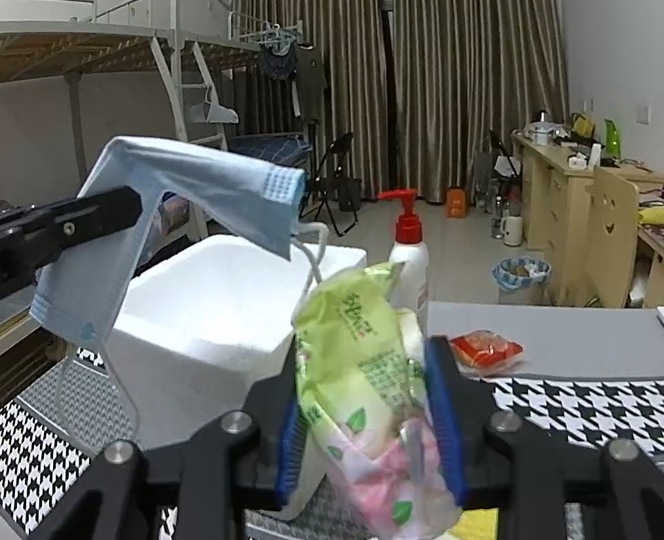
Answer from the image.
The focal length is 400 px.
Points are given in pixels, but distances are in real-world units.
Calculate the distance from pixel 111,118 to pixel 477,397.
Going straight from pixel 111,118 to pixel 477,397 covers 3.18 meters.

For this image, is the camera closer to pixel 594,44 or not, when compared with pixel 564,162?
Nope

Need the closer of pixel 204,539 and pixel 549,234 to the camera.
Between pixel 549,234 and pixel 204,539, the nearer to the camera turns out to be pixel 204,539.

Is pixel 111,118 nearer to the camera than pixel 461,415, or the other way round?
Measured from the camera, the closer of pixel 461,415 and pixel 111,118 is pixel 461,415.

